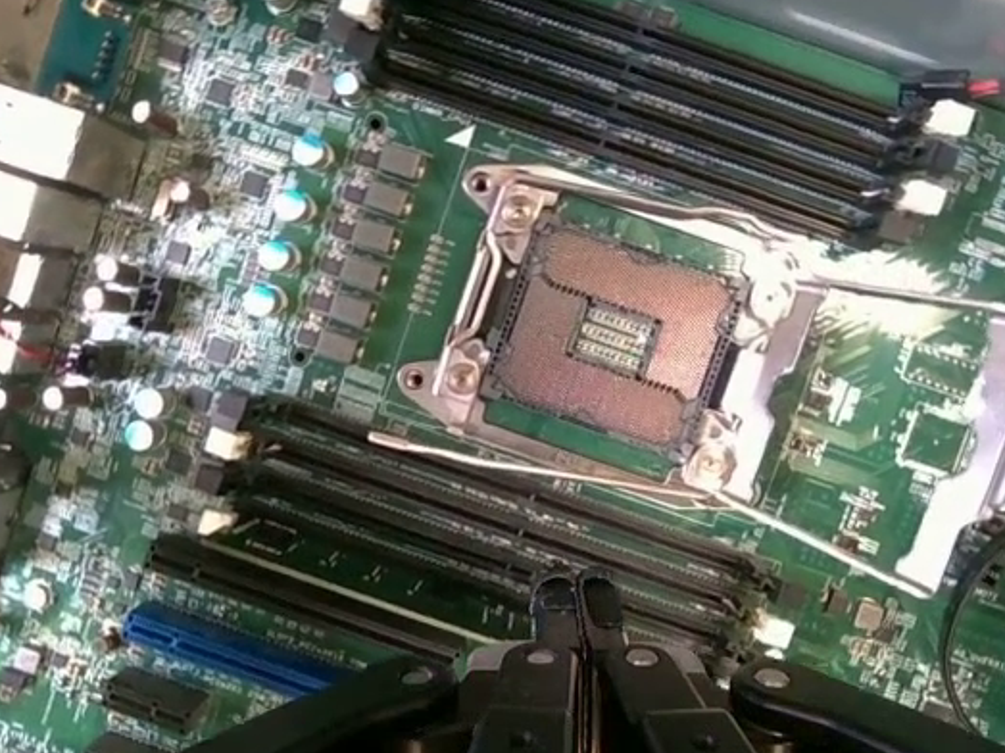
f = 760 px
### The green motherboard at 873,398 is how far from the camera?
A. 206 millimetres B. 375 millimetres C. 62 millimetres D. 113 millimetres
A

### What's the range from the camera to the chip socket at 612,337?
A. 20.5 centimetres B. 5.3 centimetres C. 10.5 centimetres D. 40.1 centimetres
A

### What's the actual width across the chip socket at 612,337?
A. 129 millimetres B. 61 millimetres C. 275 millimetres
B

